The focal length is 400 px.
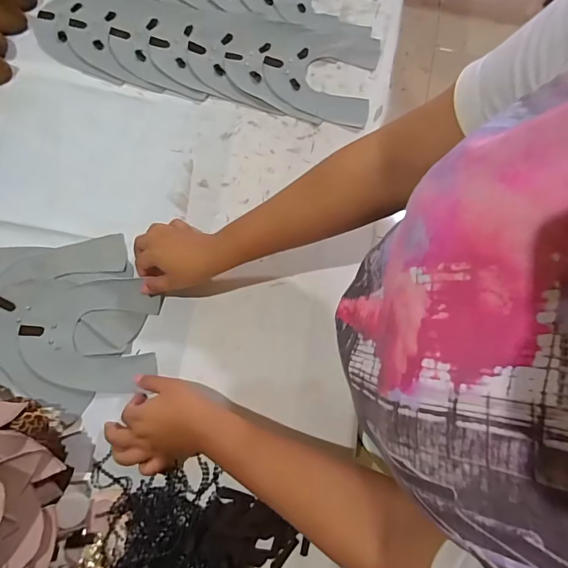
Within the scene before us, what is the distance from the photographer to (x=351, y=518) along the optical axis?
319 millimetres

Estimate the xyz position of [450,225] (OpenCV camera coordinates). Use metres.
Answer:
(0.091, -0.032, 0.214)

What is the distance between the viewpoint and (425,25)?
60.51 inches

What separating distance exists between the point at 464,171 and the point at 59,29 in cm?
66.7

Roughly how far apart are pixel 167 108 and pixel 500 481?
1.970 feet

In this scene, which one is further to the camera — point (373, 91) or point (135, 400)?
point (373, 91)

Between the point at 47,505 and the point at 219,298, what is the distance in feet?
0.932

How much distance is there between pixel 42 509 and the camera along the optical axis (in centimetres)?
41.0

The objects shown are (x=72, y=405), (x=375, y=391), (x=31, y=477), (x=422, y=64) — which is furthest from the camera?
(x=422, y=64)

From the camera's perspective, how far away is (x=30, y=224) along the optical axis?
0.539 m

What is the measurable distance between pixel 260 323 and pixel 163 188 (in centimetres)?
22.9

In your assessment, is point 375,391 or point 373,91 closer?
point 375,391

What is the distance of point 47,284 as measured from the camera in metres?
0.509

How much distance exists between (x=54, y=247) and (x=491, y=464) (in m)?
0.549

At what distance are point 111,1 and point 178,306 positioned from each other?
49.2cm

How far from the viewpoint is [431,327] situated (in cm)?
21.6

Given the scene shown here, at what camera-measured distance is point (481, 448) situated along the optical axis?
175 mm

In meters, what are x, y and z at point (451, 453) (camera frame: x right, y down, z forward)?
(0.080, 0.081, 0.185)

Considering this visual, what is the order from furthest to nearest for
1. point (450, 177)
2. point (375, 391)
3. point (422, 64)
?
1. point (422, 64)
2. point (375, 391)
3. point (450, 177)

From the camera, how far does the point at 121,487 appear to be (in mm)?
464

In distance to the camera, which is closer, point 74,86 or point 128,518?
point 128,518

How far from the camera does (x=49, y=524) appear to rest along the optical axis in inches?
16.14

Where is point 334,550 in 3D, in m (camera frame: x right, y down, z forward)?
(0.041, 0.217, 0.318)
